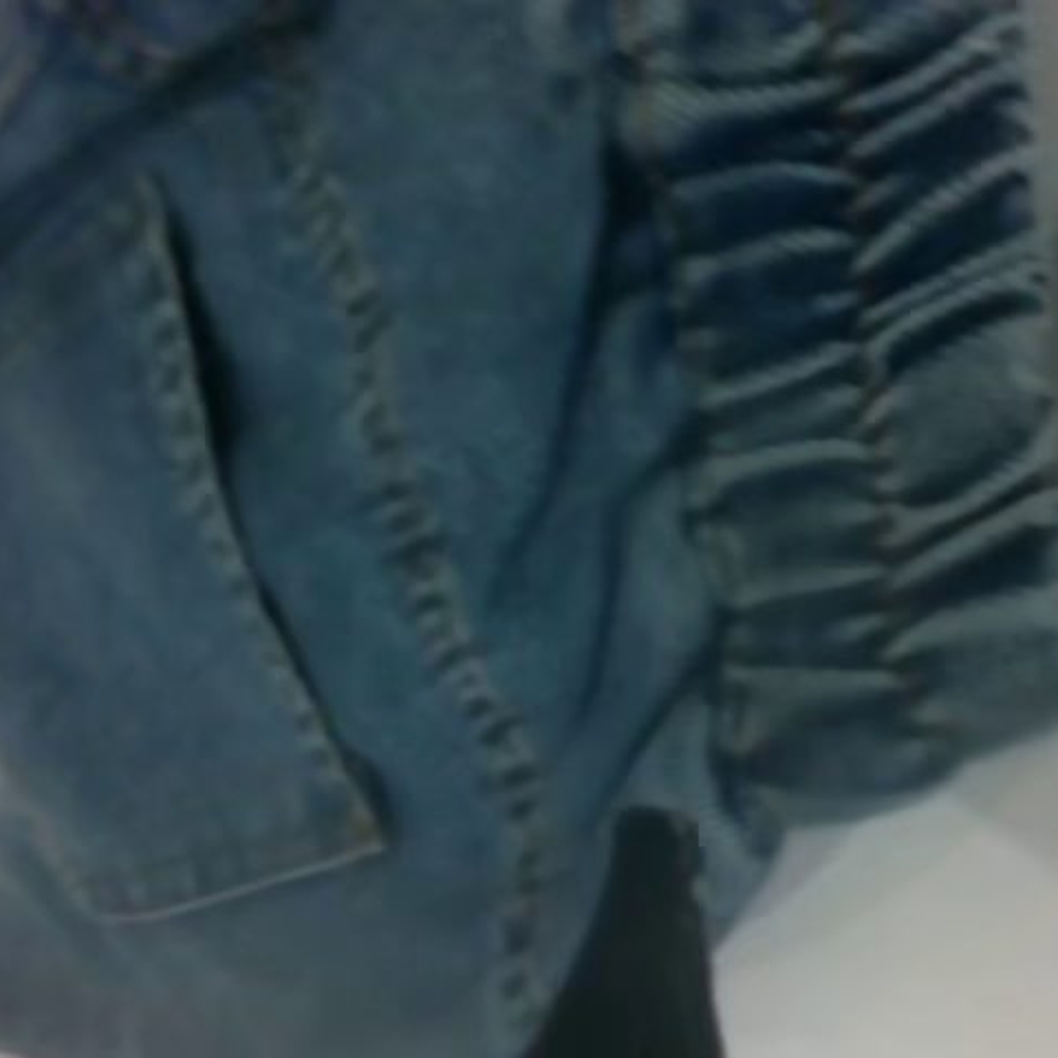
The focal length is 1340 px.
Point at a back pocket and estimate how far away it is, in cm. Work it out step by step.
Pixel: (69, 549)
Endpoints: (4, 308), (213, 901)
Span in the image = sqrt((213 - 4)**2 + (901 - 308)**2) = 629 px
True span ~ 11.8 cm
Depth = focal length * true span / span in the image = 1340 * 11.8 / 629 = 25.1 cm
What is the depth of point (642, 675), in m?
0.16
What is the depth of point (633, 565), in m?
0.16
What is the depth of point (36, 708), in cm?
28.4
